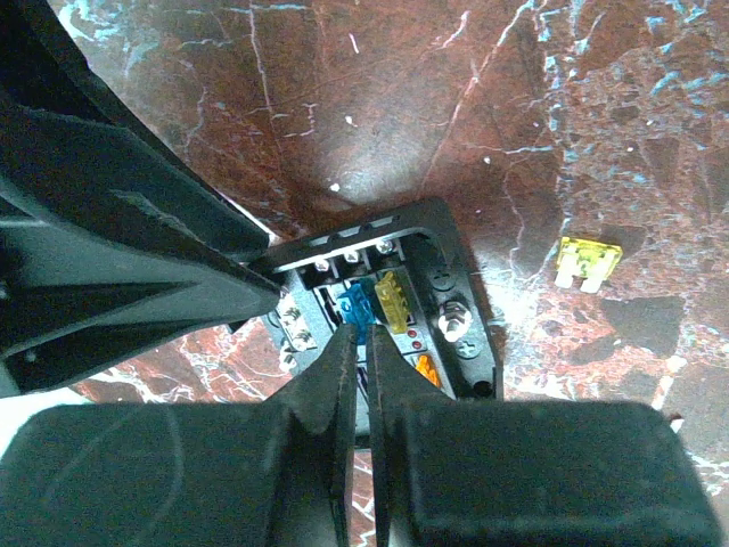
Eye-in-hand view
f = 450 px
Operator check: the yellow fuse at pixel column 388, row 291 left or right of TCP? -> right
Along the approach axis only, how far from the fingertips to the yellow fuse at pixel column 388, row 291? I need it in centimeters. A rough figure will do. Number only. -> 1
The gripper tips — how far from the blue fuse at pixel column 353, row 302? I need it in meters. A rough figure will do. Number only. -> 0.01
